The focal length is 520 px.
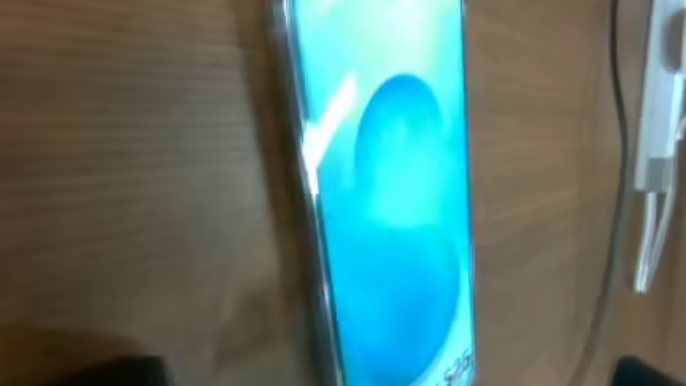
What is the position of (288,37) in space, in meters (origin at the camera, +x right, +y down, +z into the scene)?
(-0.011, -0.032, 0.108)

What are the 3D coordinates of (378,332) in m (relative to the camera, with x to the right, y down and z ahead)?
(0.010, 0.038, 0.140)

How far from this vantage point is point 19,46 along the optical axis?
0.257ft

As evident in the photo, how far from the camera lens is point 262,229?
0.116 meters

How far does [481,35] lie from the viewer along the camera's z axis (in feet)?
0.594

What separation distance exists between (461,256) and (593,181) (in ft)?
0.632

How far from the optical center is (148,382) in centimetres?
9.1

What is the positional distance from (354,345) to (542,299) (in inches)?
6.82

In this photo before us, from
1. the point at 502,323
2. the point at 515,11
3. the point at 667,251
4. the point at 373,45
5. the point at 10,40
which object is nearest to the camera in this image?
the point at 10,40

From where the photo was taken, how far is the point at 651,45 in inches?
15.46

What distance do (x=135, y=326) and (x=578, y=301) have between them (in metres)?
0.306

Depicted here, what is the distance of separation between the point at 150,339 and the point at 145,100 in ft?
0.144

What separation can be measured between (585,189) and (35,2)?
11.84 inches

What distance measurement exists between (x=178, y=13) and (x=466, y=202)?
10.7 cm

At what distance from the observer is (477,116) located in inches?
7.36

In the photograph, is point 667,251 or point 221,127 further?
point 667,251

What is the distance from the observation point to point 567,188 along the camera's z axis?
0.278 meters

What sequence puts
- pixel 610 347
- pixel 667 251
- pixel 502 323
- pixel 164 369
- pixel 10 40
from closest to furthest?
pixel 10 40
pixel 164 369
pixel 502 323
pixel 610 347
pixel 667 251

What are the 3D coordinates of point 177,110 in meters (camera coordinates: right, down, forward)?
(-0.030, -0.015, 0.098)

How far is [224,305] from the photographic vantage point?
0.111 m

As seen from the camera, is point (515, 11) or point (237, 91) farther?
point (515, 11)

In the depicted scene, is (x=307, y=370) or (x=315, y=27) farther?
(x=307, y=370)

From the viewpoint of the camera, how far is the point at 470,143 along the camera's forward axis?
0.185 metres
